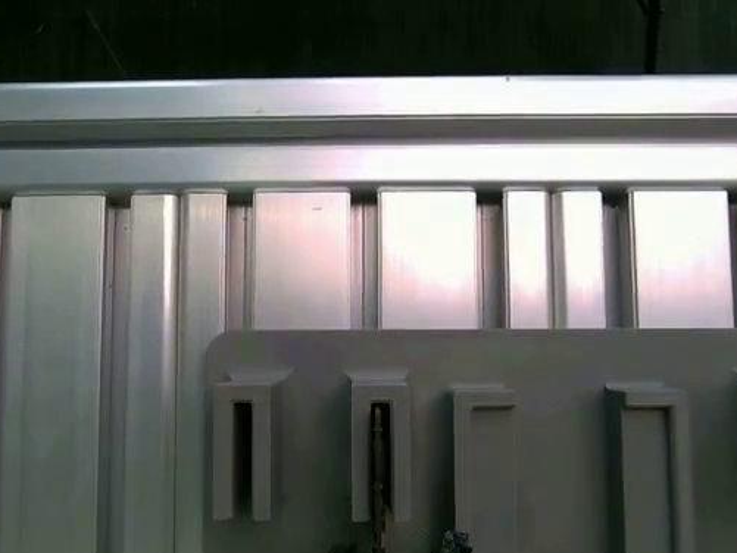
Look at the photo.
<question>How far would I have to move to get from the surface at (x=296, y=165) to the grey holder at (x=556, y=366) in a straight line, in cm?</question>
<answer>10.1cm</answer>
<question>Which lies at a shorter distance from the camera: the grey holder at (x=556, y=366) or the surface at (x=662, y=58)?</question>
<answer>the grey holder at (x=556, y=366)</answer>
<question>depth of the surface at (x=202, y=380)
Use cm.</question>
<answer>17.8cm</answer>
